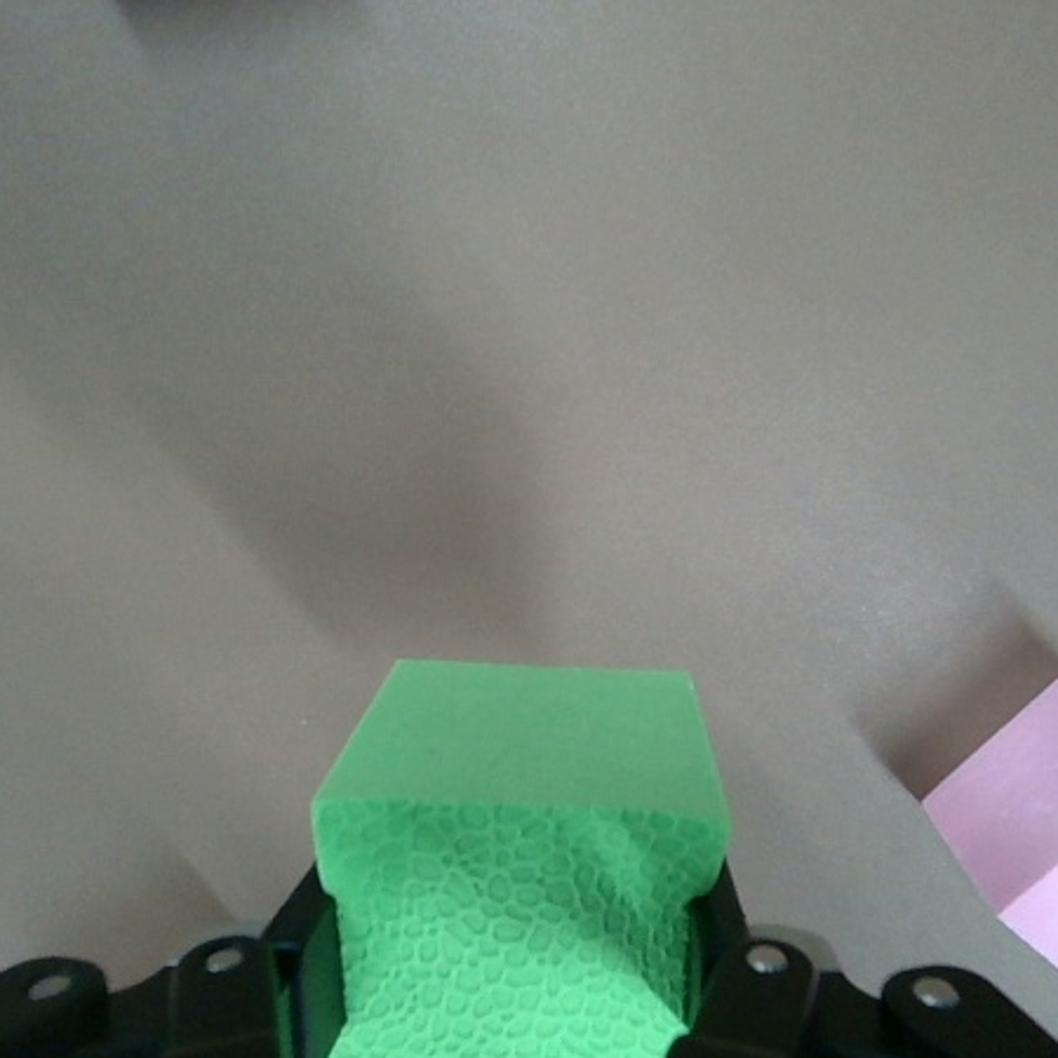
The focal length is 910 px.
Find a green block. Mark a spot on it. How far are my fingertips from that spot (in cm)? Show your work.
Where the fingertips would meet: pixel (523, 911), depth ≈ 16.4 cm
Green block: pixel (523, 826), depth ≈ 12.8 cm
Ahead = object depth - fingertip depth = 12.8 - 16.4 = -3.6 cm
Right of the fingertips ≈ 0.2 cm
Down from the fingertips ≈ -2.6 cm
Total distance = √(ahead² + right² + down²) = √((-3.6)² + 0.2² + (-2.6)²) = 4.4 cm
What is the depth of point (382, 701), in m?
0.160
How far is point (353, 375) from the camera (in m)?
0.264
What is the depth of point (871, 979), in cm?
31.5
